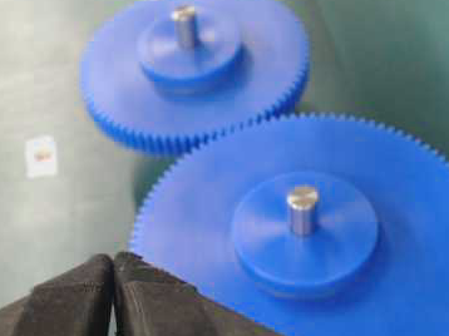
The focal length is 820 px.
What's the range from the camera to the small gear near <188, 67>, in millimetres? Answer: About 393 millimetres
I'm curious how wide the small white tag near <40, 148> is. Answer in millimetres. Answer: About 18 millimetres
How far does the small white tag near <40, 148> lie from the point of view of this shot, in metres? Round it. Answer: About 0.46 metres
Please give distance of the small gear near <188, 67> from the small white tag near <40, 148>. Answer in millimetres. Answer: About 107 millimetres
